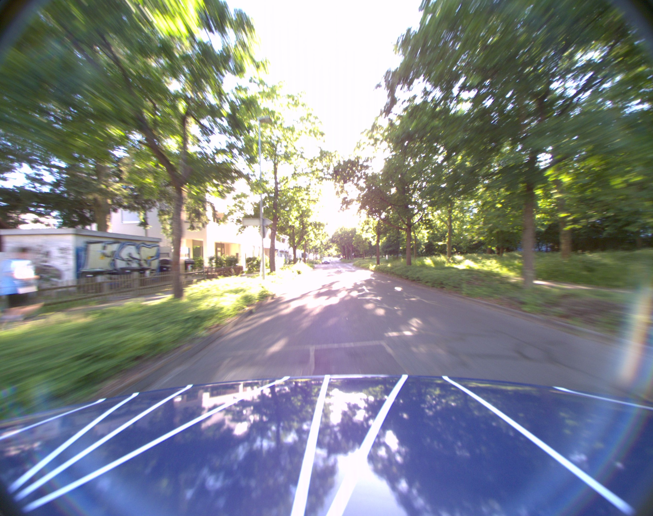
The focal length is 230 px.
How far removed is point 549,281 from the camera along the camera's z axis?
10.4 metres

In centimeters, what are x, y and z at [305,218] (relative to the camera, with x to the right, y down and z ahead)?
(-251, -462, 2547)

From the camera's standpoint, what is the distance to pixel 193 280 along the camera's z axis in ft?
42.8

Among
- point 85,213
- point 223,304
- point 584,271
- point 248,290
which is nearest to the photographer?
point 223,304

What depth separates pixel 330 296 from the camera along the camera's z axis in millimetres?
9894

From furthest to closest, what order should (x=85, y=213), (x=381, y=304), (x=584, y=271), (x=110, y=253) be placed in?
(x=85, y=213) > (x=110, y=253) > (x=584, y=271) > (x=381, y=304)

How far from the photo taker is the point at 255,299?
7.96 m

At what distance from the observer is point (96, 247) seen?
34.6 ft

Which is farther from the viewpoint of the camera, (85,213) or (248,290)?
(85,213)

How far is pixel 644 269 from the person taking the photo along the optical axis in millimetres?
9034

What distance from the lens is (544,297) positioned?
21.6 ft

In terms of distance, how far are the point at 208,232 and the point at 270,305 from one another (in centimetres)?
1795

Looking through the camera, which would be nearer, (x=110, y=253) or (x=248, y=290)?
(x=248, y=290)

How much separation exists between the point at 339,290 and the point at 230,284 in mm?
4980

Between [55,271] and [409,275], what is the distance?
54.5 feet

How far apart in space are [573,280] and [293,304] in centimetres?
1172

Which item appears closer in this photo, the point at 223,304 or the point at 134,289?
the point at 223,304

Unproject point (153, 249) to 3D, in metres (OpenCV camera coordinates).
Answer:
(-10.53, -0.65, 13.81)

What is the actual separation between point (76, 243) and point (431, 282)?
15.5 meters

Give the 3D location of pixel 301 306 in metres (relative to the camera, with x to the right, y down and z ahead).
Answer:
(-0.91, 1.62, 8.04)

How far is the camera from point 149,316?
181 inches

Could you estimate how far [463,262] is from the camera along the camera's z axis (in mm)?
19584

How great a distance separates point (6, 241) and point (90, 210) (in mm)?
4114
